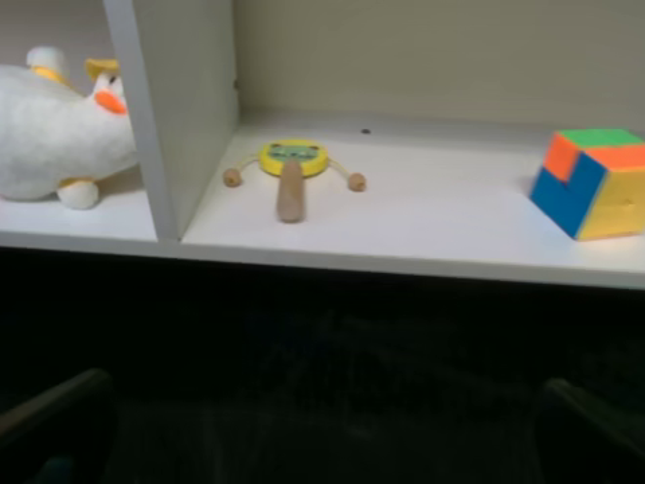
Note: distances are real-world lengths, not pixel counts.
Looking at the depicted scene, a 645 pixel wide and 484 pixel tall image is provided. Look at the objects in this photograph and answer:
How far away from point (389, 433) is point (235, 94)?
33.2cm

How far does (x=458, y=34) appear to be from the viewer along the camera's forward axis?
0.401 metres

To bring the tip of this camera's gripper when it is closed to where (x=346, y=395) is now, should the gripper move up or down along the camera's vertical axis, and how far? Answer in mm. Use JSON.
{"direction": "down", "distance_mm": 70}

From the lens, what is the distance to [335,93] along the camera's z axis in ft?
1.458

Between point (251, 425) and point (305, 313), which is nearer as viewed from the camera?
point (251, 425)

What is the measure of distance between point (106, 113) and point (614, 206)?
32.4cm

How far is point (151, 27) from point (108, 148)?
94mm

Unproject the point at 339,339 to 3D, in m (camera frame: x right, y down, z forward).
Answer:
(0.013, 0.071, 0.322)

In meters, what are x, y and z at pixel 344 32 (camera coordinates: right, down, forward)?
(0.021, -0.192, 0.406)

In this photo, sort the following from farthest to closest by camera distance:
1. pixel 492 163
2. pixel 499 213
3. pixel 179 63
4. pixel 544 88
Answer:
1. pixel 544 88
2. pixel 492 163
3. pixel 499 213
4. pixel 179 63

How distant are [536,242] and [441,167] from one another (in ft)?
0.359

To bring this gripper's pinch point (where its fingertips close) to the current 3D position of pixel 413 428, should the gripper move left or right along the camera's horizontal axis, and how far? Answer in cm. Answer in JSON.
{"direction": "right", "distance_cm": 5.6}

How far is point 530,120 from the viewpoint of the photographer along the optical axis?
451 millimetres

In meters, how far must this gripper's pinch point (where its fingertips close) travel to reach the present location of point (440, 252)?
0.190

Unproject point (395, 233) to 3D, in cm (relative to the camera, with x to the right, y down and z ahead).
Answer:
(4.8, -0.6, 28.7)

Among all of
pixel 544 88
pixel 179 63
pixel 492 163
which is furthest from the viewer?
pixel 544 88

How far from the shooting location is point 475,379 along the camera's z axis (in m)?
0.301

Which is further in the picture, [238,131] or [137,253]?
[238,131]

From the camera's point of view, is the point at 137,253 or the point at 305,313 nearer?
the point at 137,253

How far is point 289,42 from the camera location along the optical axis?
16.33 inches

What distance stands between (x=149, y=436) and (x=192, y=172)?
16.5 cm

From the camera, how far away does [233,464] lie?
25.3cm

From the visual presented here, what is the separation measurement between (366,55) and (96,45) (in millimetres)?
245

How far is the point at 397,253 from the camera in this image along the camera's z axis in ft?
0.884

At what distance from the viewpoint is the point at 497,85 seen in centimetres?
43.0

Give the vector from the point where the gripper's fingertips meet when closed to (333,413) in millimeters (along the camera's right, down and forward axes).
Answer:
(6, 78, 180)

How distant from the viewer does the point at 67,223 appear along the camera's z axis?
278 millimetres
